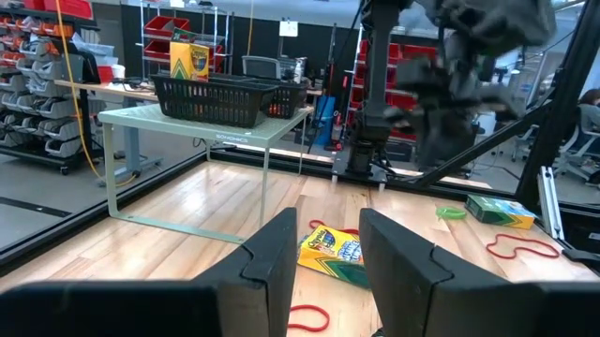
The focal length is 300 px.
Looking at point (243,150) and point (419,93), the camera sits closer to point (419,93).
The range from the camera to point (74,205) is 1994 mm.
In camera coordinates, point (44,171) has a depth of 2415 mm.
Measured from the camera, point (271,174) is 686 mm away.
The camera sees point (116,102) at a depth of 2826 mm.
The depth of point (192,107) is 397 mm.
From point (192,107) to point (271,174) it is 312 mm.
